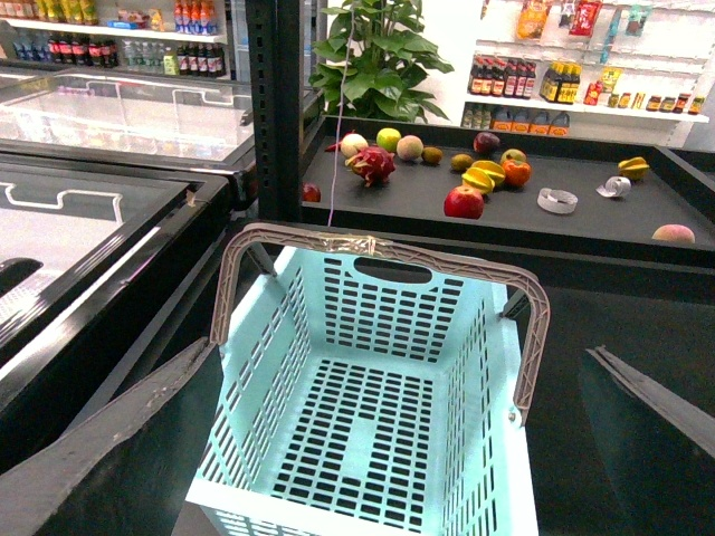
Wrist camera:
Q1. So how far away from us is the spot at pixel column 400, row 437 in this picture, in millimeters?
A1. 595

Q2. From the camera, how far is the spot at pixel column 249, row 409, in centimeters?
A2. 49.7

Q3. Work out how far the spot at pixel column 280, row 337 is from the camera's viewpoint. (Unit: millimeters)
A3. 577

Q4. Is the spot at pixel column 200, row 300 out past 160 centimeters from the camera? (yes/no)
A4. no

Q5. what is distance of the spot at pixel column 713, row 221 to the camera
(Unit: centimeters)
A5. 123.9

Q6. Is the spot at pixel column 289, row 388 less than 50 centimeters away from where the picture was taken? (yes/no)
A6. no

